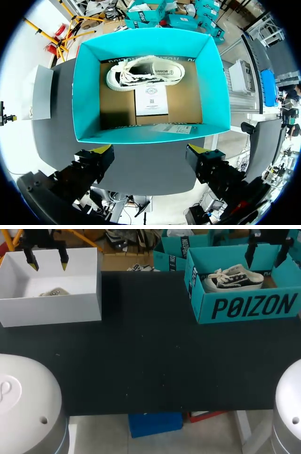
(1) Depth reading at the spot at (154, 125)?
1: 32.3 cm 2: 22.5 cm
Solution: 1
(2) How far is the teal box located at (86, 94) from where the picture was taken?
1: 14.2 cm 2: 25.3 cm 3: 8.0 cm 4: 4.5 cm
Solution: 2
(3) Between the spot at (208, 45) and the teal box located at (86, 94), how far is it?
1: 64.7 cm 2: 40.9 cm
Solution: 2
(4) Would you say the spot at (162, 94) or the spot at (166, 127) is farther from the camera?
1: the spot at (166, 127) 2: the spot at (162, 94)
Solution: 2
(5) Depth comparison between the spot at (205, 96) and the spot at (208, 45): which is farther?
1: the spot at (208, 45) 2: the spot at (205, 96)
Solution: 2
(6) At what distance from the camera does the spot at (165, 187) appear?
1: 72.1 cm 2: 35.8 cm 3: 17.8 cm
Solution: 2
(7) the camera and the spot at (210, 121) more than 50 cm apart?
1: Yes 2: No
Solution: 2
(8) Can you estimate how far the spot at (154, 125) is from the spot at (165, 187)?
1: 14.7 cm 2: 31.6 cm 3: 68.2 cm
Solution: 2
